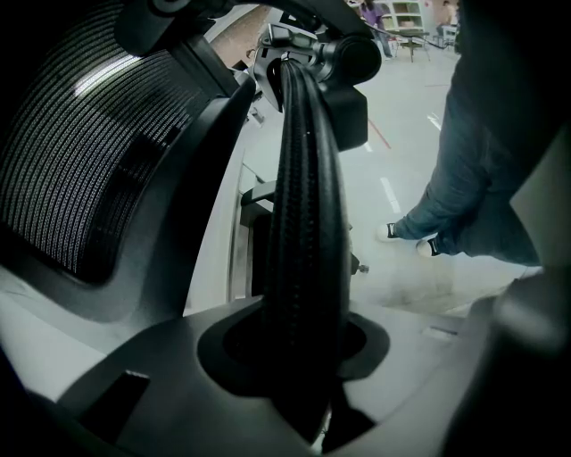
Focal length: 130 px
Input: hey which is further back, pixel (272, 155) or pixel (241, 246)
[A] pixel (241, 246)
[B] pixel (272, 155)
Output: B
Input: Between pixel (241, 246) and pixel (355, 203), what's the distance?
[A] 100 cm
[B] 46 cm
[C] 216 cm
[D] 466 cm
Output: A
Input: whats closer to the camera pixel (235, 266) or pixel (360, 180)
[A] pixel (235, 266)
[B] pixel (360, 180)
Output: A
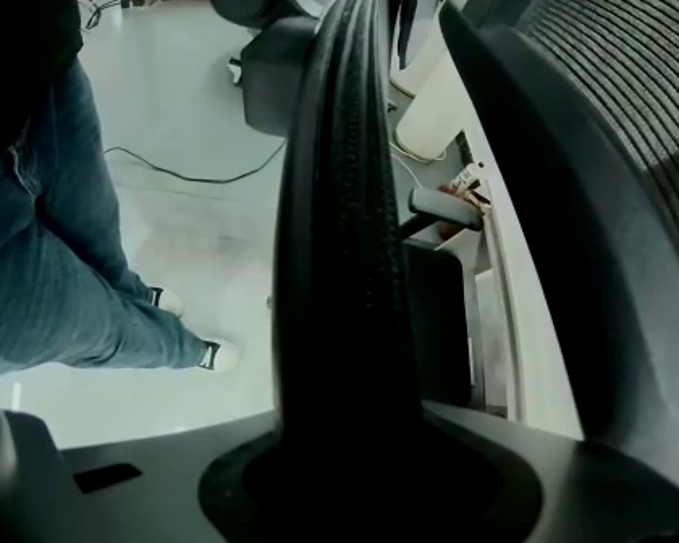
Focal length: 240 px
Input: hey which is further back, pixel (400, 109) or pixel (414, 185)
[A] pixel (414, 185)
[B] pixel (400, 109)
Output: B
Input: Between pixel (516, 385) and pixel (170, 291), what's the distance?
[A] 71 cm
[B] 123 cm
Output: B
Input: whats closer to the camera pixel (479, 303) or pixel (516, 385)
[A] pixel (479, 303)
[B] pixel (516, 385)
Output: B
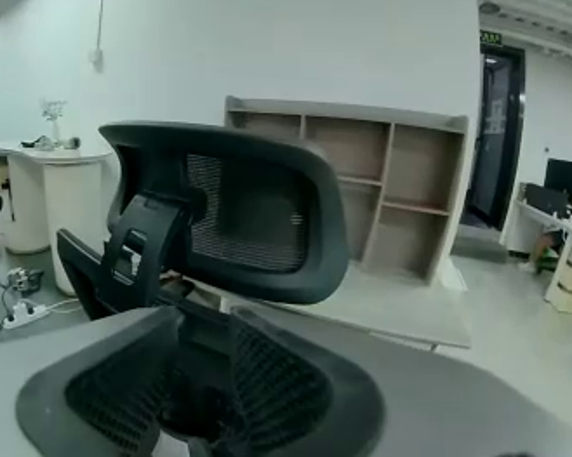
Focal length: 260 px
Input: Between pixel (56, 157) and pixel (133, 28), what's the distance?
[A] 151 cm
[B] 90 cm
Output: B
